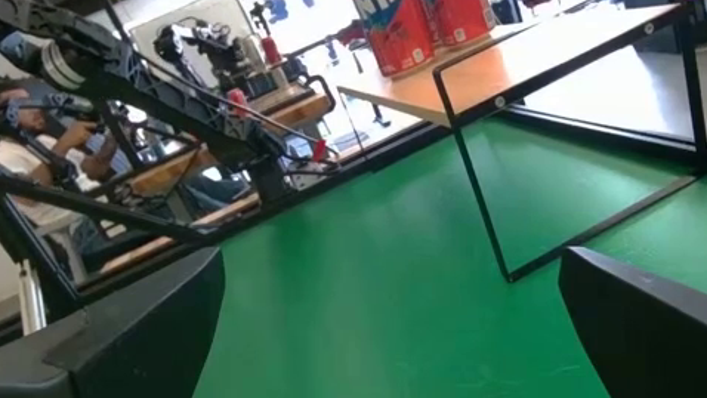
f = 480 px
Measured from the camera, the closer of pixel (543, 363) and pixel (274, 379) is pixel (543, 363).
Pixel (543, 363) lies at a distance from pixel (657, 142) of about 11.5 inches.
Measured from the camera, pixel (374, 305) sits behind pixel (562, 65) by 3.1 inches.
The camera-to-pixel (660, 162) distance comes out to 18.3 inches.
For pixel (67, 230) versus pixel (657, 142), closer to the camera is pixel (657, 142).
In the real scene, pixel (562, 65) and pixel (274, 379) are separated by 13.5 inches, point to point.
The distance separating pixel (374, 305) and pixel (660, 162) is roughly 12.3 inches.
